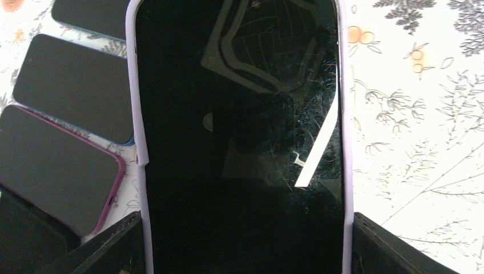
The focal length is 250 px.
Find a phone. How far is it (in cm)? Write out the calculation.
Location: (241, 118)
Edge pixels: (135, 139), (347, 134)
Apparent size = sqrt((347 - 135)**2 + (139 - 134)**2) = 212 px
Physical size ~ 7.0 cm
Distance from the camera = focal length * physical size / apparent size = 250 * 7.0 / 212 = 8.3 cm
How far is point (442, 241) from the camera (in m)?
0.15
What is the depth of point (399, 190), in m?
0.15
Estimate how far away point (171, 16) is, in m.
0.08
